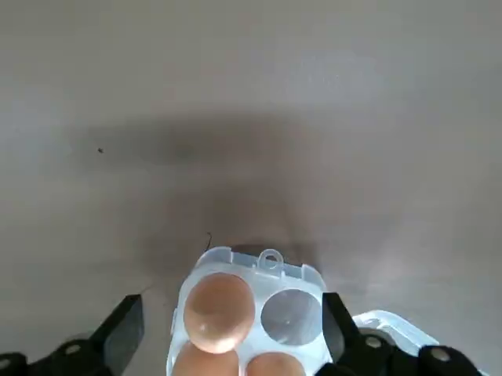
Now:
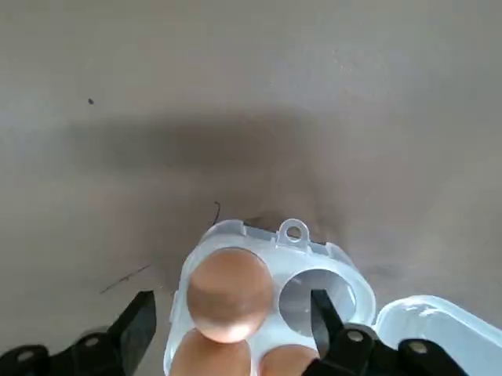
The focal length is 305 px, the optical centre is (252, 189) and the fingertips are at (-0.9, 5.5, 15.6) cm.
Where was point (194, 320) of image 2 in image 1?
[189, 335]
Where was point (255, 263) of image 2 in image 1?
[239, 286]
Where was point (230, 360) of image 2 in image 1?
[220, 367]
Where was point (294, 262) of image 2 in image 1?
[272, 284]
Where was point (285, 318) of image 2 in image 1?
[266, 330]
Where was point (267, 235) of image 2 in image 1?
[250, 260]
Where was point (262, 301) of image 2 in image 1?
[245, 318]
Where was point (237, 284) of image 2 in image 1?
[225, 304]
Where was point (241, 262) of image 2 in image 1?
[228, 285]
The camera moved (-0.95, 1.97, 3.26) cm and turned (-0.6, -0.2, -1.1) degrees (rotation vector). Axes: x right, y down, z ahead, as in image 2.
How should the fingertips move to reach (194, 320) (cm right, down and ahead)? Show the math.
Same point in image 1: (189, 335)
Lens distortion: small
Corrected for the turn = (189, 335) rotated by (0.6, 0.2, 1.1) degrees = (188, 330)
Shift in y = 330 - 320 = 10 px
Pixels from centre = 330 - 189 = 141 px
Depth = (focal length × move down - pixels from centre × move ahead) / shift = (305 × 1.97 - 141 × 3.26) / 10 = (600.85 - 459.66) / 10 = 141.19 / 10 = 14.1 cm
Right of the camera = (x - centre x) × depth / focal length = (194 - 252) × 14.1 / 305 = -2.7 cm
Down from the camera = (y - centre y) × depth / focal length = (320 - 189) × 14.1 / 305 = 6.1 cm
Offset = (right, down, depth) - fingertips = (-2.7, 6.1, 14.1) - (-0.9, 5.5, 15.6) = (-1.8, 0.6, -1.5) cm
If I closed now, would that point be between the fingertips? yes
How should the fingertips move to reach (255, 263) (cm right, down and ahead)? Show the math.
Same point in image 1: (239, 286)
Lens distortion: small
Corrected for the turn = (239, 286) rotated by (0.6, 0.2, 1.1) degrees = (238, 282)
Shift in y = 282 - 263 = 19 px
Pixels from centre = 282 - 189 = 93 px
Depth = (focal length × move down - pixels from centre × move ahead) / shift = (305 × 1.97 - 93 × 3.26) / 19 = (600.85 - 303.18) / 19 = 297.67 / 19 = 15.7 cm
Right of the camera = (x - centre x) × depth / focal length = (255 - 252) × 15.7 / 305 = 0.2 cm
Down from the camera = (y - centre y) × depth / focal length = (263 - 189) × 15.7 / 305 = 3.8 cm
Offset = (right, down, depth) - fingertips = (0.2, 3.8, 15.7) - (-0.9, 5.5, 15.6) = (1.1, -1.7, 0.1) cm
If I closed now, would that point be between the fingertips? maybe
